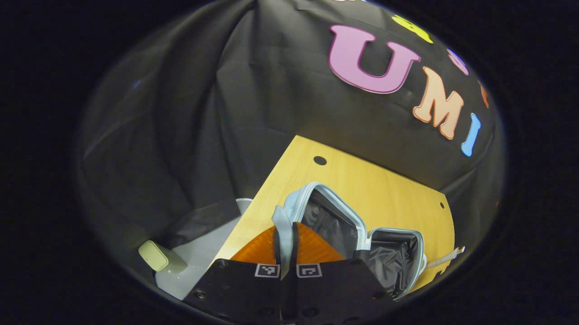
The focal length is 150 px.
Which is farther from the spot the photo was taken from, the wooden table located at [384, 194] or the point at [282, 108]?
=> point at [282, 108]
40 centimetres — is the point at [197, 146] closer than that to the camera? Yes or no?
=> No.
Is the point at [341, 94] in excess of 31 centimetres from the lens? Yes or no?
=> Yes.
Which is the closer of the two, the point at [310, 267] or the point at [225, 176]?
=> point at [310, 267]
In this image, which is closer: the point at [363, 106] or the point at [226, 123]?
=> point at [363, 106]
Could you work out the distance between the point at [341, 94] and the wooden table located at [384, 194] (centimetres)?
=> 43.7
